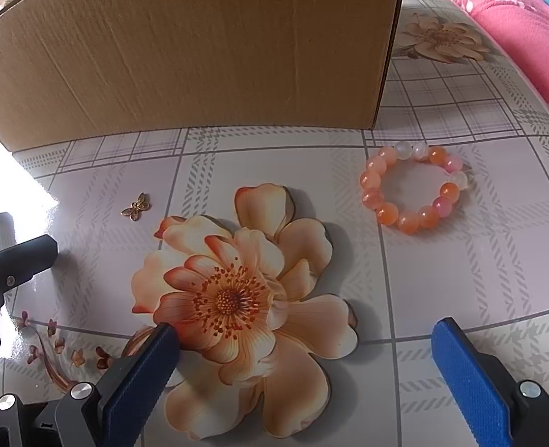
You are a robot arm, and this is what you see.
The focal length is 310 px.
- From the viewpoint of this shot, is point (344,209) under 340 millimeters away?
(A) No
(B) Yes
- (B) Yes
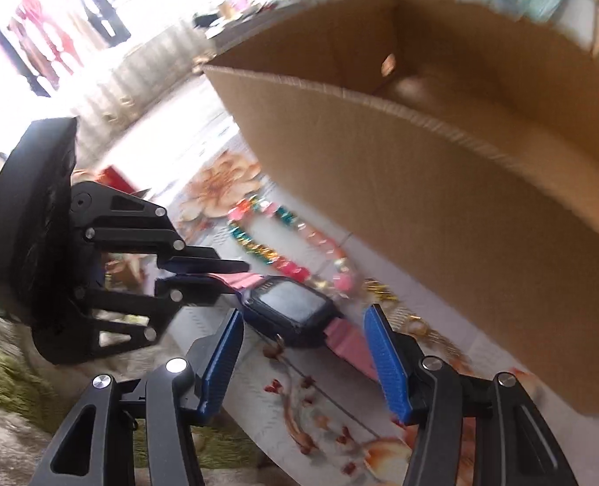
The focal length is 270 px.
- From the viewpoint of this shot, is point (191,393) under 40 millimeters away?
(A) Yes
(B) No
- (B) No
